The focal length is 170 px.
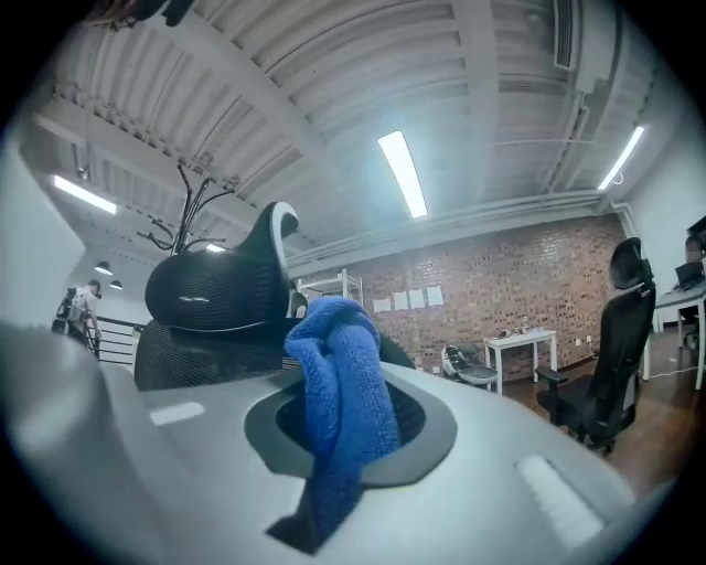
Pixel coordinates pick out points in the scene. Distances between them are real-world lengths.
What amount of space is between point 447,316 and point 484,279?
777mm

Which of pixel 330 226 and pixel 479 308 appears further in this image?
pixel 330 226

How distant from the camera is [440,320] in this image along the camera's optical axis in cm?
220.9

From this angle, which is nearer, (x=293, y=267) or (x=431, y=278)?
(x=431, y=278)

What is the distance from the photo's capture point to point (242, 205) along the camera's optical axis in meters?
2.11

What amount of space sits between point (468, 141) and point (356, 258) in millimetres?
2448

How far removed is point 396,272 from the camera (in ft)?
8.85

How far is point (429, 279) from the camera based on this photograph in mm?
2427

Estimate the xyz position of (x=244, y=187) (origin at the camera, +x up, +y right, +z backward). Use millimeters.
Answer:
(1301, -1549, -1891)

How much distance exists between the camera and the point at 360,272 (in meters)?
3.02

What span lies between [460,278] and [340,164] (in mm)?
2254

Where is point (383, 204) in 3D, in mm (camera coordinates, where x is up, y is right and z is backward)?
(1135, 424, -2357)

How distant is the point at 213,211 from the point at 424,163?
283.4cm

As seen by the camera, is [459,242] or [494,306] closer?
[494,306]

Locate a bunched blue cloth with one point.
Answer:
[334, 380]

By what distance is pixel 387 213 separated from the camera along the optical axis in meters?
2.54

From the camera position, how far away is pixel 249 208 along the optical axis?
2.23 m

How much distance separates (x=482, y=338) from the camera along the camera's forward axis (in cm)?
188.1
